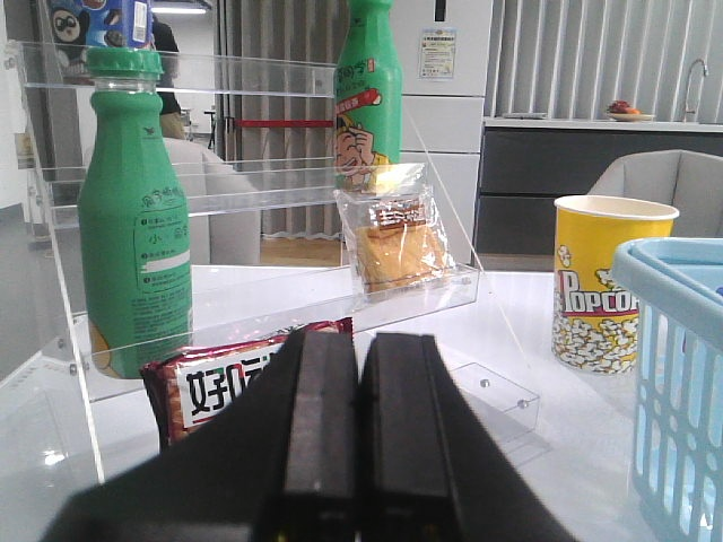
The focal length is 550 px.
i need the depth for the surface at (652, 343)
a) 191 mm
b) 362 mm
b) 362 mm
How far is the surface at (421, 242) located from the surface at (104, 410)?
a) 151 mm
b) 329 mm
b) 329 mm
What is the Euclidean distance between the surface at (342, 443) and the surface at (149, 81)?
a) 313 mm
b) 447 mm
a) 313 mm
